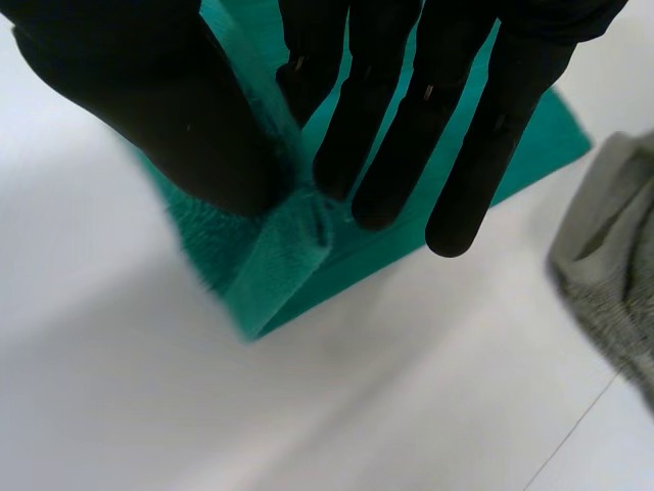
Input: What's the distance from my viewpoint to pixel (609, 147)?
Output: Around 31.0 cm.
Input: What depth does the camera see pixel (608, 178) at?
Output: Around 29.5 cm.
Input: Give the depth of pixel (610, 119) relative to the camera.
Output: Around 32.5 cm.
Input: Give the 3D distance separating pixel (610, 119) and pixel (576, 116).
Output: Around 3.8 cm.
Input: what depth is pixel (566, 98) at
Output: Around 31.4 cm.
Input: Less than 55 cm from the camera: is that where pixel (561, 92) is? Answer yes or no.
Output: Yes.
